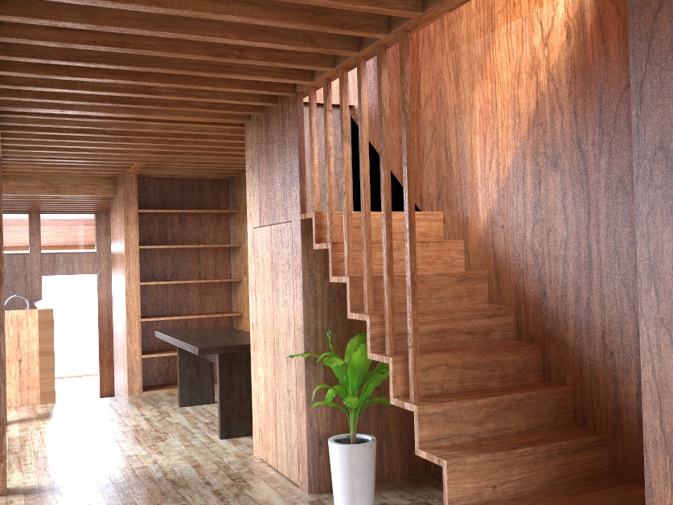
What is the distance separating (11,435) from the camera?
566 cm

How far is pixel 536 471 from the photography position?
9.67 ft

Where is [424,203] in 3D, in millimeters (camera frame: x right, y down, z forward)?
(545, -305, 4413)

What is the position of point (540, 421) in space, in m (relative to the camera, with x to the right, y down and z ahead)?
(0.92, 0.76, 3.22)

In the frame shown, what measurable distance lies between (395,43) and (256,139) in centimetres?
172

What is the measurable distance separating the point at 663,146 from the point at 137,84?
2794 millimetres

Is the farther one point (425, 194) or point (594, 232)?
point (425, 194)

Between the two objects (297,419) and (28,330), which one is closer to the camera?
(297,419)

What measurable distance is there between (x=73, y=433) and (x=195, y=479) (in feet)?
5.88

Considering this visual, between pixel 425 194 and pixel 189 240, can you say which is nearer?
pixel 425 194

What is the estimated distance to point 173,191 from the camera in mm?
7921

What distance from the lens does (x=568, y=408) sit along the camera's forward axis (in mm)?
3287

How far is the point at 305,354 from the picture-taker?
3812 millimetres

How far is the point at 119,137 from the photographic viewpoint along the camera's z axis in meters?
5.30

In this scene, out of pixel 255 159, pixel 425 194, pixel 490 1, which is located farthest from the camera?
pixel 255 159

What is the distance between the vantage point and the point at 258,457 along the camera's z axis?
15.8 ft

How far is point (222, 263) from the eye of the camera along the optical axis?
814 cm

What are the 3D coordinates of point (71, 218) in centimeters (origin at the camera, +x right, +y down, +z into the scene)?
(-357, -46, 951)

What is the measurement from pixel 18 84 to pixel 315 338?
2.12m

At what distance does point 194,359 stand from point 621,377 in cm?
446

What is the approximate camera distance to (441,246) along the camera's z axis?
13.1 ft

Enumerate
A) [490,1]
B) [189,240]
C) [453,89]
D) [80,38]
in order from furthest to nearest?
[189,240], [453,89], [490,1], [80,38]

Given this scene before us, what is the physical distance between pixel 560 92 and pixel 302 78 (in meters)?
1.34
